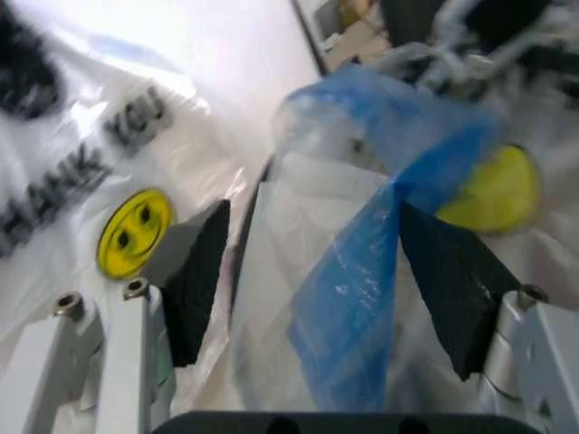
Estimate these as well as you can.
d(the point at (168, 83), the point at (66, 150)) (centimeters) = 13.0
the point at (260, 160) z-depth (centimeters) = 56.6
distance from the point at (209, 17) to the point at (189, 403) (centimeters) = 46.1
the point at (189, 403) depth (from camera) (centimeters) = 38.4
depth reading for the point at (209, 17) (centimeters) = 51.0
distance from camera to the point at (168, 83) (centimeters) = 36.5
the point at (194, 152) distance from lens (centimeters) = 40.5
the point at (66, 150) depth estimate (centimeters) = 33.8
